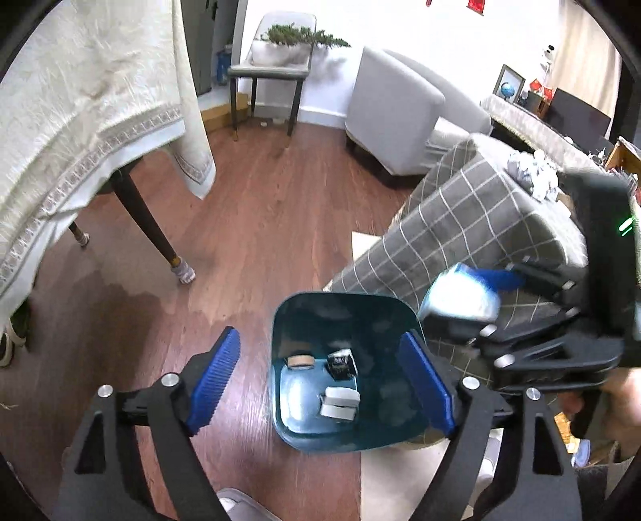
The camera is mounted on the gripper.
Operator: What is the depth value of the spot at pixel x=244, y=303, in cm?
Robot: 63.8 centimetres
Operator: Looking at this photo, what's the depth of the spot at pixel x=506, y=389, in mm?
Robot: 82 millimetres
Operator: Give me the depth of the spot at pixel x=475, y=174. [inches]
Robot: 9.5 inches
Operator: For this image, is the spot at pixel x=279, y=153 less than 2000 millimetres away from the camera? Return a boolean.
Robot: True
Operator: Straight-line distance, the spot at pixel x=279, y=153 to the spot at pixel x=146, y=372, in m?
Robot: 1.129 metres
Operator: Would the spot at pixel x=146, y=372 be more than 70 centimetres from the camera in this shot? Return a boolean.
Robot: False
